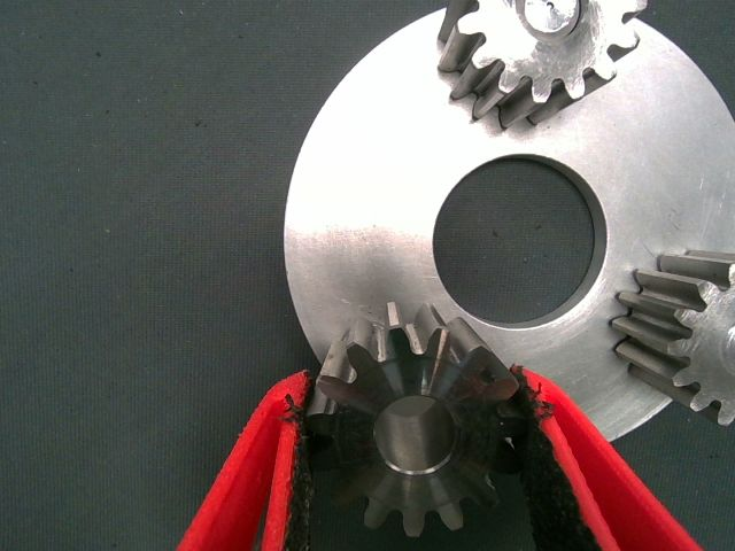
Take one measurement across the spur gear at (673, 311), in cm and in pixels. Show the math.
Real size ≈ 3.9 cm
Edge pixels: (673, 255), (673, 397)
Size in pixels = 397 − 255 = 142 px
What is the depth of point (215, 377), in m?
0.140
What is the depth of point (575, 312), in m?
0.132
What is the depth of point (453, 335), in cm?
8.8
